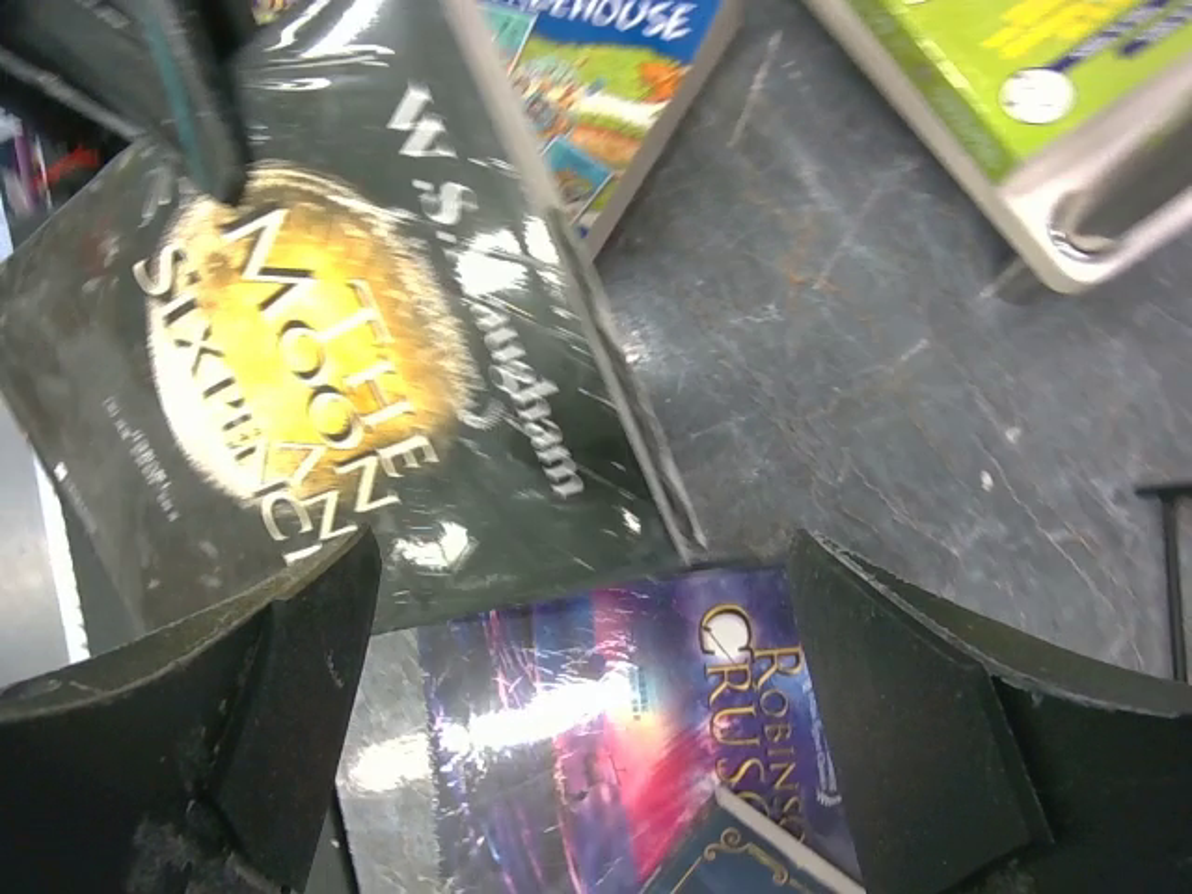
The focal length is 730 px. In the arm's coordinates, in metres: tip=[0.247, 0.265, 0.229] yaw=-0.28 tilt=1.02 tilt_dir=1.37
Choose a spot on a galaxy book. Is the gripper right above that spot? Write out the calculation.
Galaxy book: at (615, 747)
Going straight down, the gripper lands at: (601, 551)
Error right in the picture ~ -0.012 m
Error up in the picture ~ -0.087 m
Picture right, in the arm's axes = (cos(yaw), sin(yaw)) = (cos(-0.28), sin(-0.28)) = (0.961, -0.276)
Picture up, in the arm's axes = (-sin(yaw), cos(yaw)) = (0.276, 0.961)
Move = error right * picture right + error up * picture up = -0.012 * (0.961, -0.276) + (-0.087) * (0.276, 0.961) = (-0.036, -0.080) m
Goal = tip + move = (0.247, 0.265) + (-0.036, -0.080) = (0.211, 0.185) m
Distance to move = sqrt((-0.036)**2 + (-0.080)**2) = 0.088 m
Lined up (within 0.02 m)? 0.088 >= 0.02, so no
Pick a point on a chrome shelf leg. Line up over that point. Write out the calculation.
Chrome shelf leg: at (1118, 207)
Going straight down, the gripper lands at: (601, 551)
Error right in the picture ~ 0.178 m
Error up in the picture ~ 0.120 m
Picture right, in the arm's axes = (cos(yaw), sin(yaw)) = (cos(-0.28), sin(-0.28)) = (0.961, -0.276)
Picture up, in the arm's axes = (-sin(yaw), cos(yaw)) = (0.276, 0.961)
Move = error right * picture right + error up * picture up = 0.178 * (0.961, -0.276) + 0.120 * (0.276, 0.961) = (0.204, 0.066) m
Goal = tip + move = (0.247, 0.265) + (0.204, 0.066) = (0.451, 0.331) m
Distance to move = sqrt(0.204**2 + 0.066**2) = 0.214 m
Already lined up (within 0.02 m)? 0.214 >= 0.02, so no
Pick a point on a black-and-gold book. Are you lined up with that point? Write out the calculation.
Black-and-gold book: at (319, 373)
Going straight down, the gripper lands at: (601, 551)
Error right in the picture ~ -0.075 m
Error up in the picture ~ 0.048 m
Picture right, in the arm's axes = (cos(yaw), sin(yaw)) = (cos(-0.28), sin(-0.28)) = (0.961, -0.276)
Picture up, in the arm's axes = (-sin(yaw), cos(yaw)) = (0.276, 0.961)
Move = error right * picture right + error up * picture up = -0.075 * (0.961, -0.276) + 0.048 * (0.276, 0.961) = (-0.059, 0.067) m
Goal = tip + move = (0.247, 0.265) + (-0.059, 0.067) = (0.188, 0.332) m
Distance to move = sqrt((-0.059)**2 + 0.067**2) = 0.089 m
Lined up (within 0.02 m)? 0.089 >= 0.02, so no
